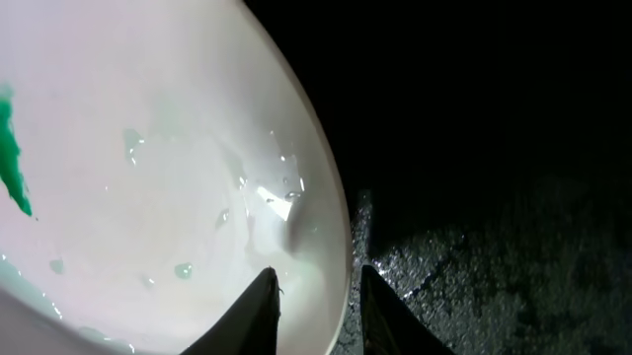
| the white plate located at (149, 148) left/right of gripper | left |
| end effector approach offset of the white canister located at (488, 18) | not in frame |
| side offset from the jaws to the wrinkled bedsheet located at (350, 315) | no wrinkled bedsheet in this image |
